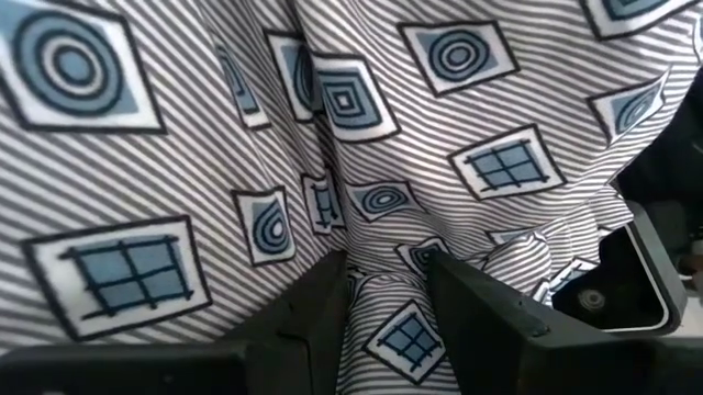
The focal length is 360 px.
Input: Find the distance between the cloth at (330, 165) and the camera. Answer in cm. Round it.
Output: 9 cm
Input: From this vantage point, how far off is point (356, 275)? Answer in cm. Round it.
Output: 10 cm
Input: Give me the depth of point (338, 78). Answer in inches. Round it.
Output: 3 in
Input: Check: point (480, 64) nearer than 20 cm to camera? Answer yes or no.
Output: yes
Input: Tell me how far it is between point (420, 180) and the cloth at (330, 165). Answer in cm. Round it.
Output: 2 cm
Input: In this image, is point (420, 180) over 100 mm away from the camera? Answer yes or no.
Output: no
